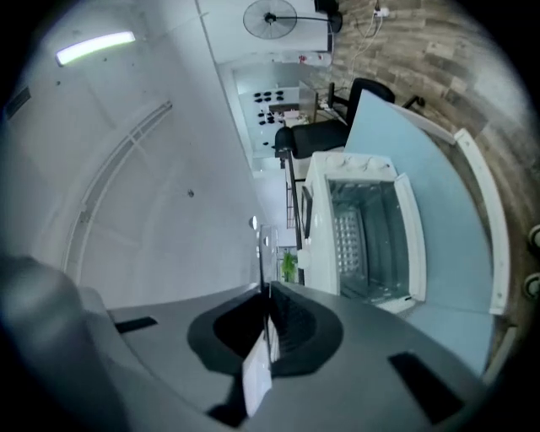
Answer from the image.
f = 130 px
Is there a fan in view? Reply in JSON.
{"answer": "yes"}
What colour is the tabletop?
The tabletop is light blue.
Determine whether the oven at column 362, row 227 is positioned farther from the camera than the spot at pixel column 245, row 184.
No
Need to know if the spot at pixel column 195, row 240 is further from the camera than the spot at pixel column 159, row 200.
Yes
how far the spot at pixel column 222, row 267 from the spot at pixel column 186, row 284
Use meters. A rough figure will do.
1.4 m
What's the 3D distance the oven at column 362, row 227 to the spot at pixel column 195, row 240? Use meters. A rough figure will do.
3.5 m
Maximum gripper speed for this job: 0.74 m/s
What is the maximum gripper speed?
0.74 m/s
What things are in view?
toaster oven, table, office chair, fan, ceiling light, green plant
